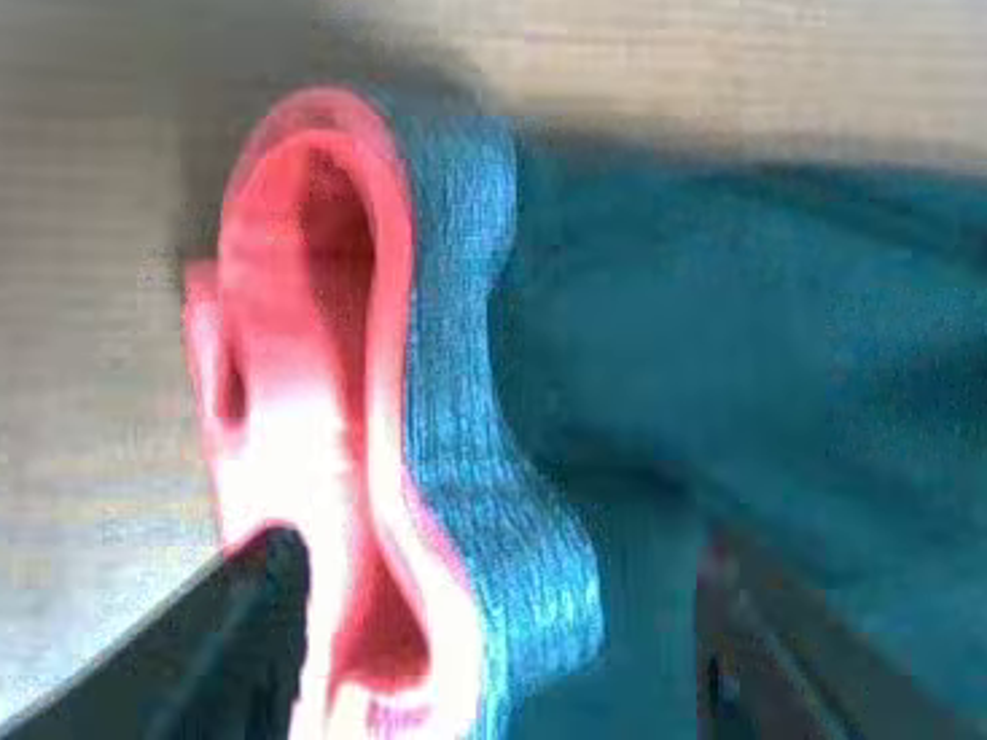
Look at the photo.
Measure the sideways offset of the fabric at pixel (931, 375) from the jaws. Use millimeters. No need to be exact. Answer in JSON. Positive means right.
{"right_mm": 151}
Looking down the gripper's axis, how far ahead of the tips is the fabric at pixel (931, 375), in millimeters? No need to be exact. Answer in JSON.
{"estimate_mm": 176}
